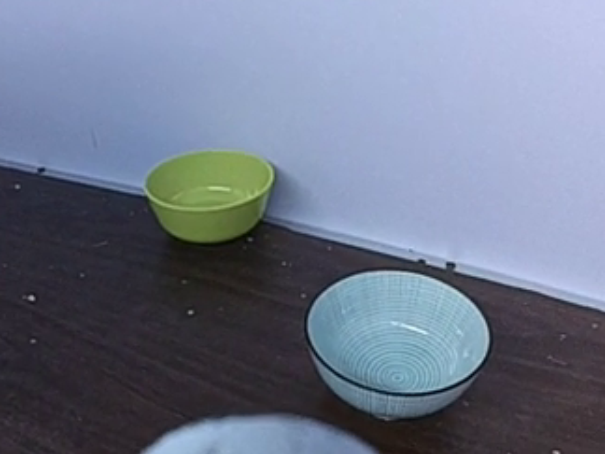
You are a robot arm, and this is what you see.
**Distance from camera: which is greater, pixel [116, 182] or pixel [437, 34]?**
pixel [116, 182]

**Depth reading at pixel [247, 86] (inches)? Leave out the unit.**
21.7

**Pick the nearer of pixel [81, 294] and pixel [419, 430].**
pixel [419, 430]

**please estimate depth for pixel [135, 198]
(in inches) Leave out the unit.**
24.4

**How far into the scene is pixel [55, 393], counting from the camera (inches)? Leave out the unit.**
15.6

